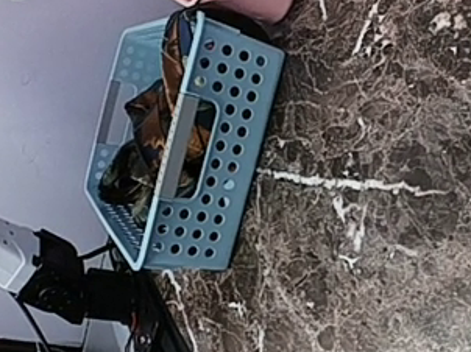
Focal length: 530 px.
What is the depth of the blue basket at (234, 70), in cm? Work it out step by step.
Physical span ≈ 19.9 cm
Edge pixels: (145, 269), (210, 18)
Span in the image = sqrt((210 - 145)^2 + (269 - 18)^2) = 259 px
Depth = focal length * physical span / span in the image = 530 * 19.9 / 259 = 40.7 cm
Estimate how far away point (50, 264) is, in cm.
55.9
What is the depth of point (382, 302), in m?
0.283
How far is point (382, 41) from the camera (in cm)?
32.0
